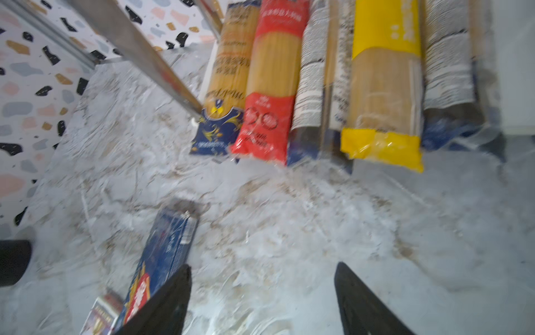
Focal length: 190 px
To centre the yellow spaghetti pack at <381, 130> in the photo, should the camera be panned right or left?

right

Would nudging the camera leftward bring the yellow spaghetti pack at <381, 130> closer to the middle of the view?

no

